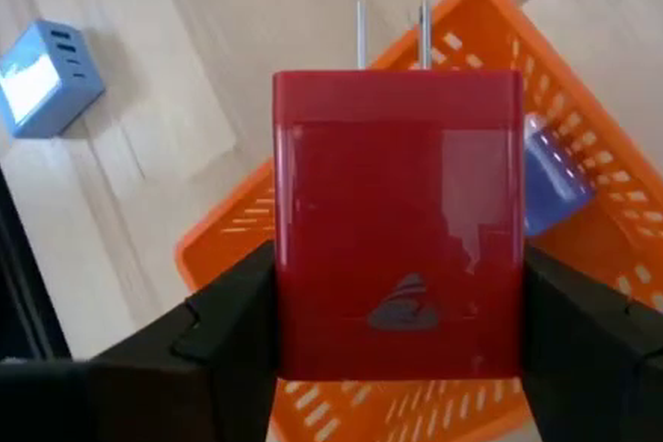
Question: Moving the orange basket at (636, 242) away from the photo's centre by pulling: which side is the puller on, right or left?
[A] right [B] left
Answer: A

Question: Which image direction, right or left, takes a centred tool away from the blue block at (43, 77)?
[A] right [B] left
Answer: A

